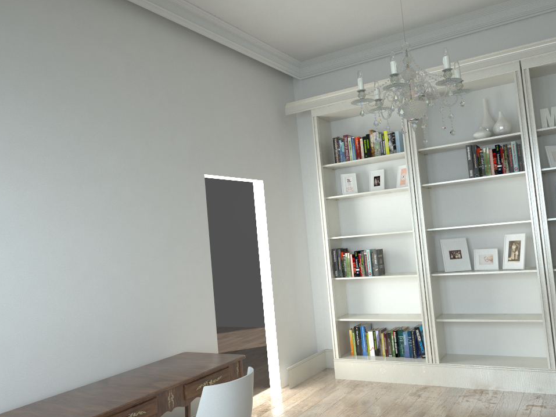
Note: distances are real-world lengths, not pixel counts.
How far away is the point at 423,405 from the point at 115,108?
3.25 metres

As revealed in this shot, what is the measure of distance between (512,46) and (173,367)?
3.96m

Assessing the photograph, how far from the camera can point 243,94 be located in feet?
16.1

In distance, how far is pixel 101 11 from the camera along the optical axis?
3.50 m

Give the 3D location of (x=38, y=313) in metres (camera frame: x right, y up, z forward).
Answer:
(-1.34, -0.59, 2.86)

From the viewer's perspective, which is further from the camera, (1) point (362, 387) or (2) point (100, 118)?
(1) point (362, 387)

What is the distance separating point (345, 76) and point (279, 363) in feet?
9.91

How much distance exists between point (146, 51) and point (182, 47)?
0.44m

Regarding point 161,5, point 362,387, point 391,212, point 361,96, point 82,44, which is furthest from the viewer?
point 391,212

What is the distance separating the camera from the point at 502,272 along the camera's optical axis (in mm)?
4368

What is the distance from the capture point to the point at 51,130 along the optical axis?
3.06 m

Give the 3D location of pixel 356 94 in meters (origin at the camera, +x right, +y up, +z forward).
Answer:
(0.76, 1.10, 4.98)

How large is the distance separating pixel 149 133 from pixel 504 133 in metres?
2.95

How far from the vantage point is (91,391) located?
2803mm

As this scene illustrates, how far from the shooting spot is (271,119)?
17.4ft

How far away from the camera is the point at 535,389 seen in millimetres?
4180

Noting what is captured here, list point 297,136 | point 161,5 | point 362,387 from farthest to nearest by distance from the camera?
1. point 297,136
2. point 362,387
3. point 161,5

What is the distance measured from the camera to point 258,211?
5.05 meters

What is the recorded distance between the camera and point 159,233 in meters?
3.74

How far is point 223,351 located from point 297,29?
4.24m

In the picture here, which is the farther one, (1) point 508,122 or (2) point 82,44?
(1) point 508,122

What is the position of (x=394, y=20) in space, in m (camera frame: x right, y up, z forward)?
(1.08, 1.74, 4.80)
